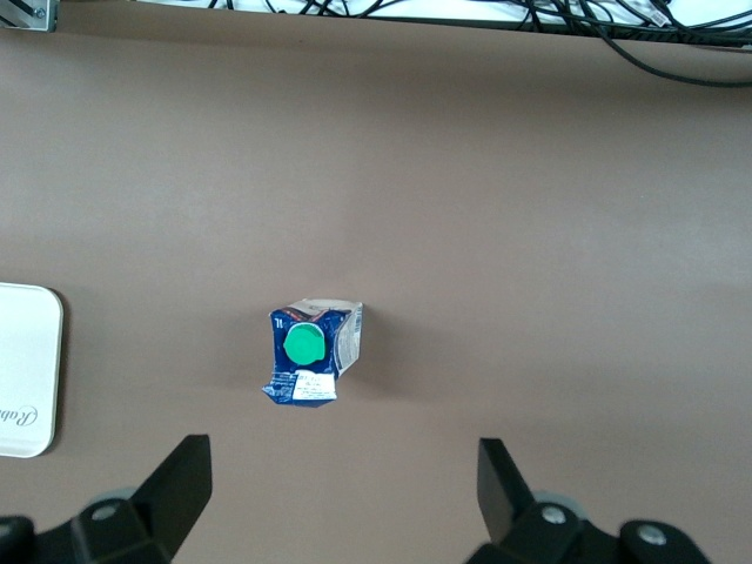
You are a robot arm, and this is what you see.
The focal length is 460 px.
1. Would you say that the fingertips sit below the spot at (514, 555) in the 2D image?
no
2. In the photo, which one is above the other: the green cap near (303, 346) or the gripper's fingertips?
the green cap near (303, 346)
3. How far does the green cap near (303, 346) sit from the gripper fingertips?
0.212 meters
